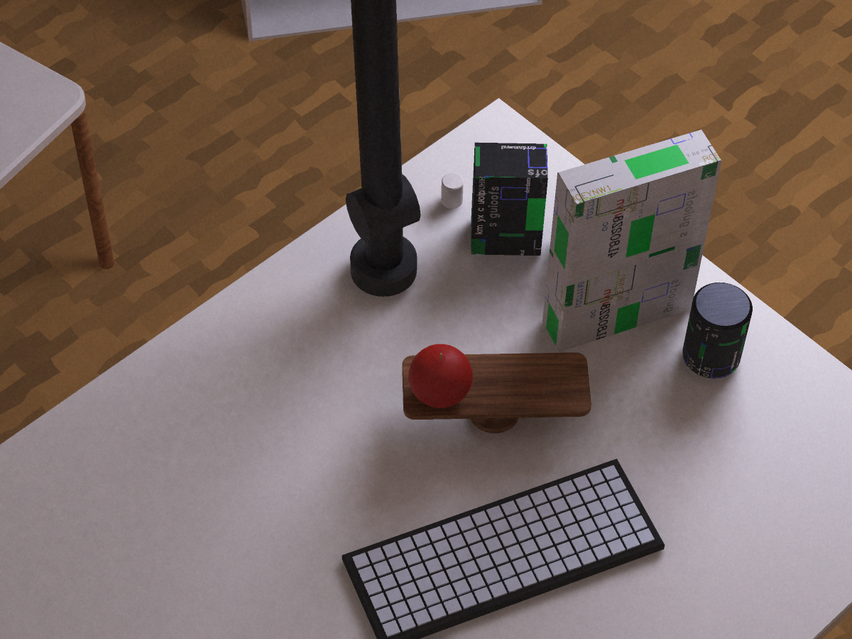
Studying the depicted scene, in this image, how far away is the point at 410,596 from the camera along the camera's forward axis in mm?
2200

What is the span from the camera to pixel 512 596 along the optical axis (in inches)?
86.73

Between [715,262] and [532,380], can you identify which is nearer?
[532,380]

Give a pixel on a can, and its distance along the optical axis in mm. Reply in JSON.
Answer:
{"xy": [717, 329], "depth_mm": 2321}

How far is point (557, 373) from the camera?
2.331 meters

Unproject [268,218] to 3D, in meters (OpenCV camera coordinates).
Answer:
(-0.305, -0.196, 3.693)

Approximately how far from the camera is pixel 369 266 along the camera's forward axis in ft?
8.080

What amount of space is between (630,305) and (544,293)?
130mm

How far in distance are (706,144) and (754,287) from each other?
139.2 centimetres

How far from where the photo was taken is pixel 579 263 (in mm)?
2288

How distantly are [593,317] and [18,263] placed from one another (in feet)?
5.170

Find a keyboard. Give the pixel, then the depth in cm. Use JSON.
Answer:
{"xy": [501, 553], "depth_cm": 223.3}

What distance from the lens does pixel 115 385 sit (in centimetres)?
239.0

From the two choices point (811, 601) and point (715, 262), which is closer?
point (811, 601)

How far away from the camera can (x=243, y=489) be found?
2301 millimetres

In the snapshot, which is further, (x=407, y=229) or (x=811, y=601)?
(x=407, y=229)

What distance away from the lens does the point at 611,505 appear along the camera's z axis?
7.460ft

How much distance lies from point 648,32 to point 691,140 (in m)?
1.802

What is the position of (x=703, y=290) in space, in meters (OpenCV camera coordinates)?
(0.343, -0.036, 2.351)
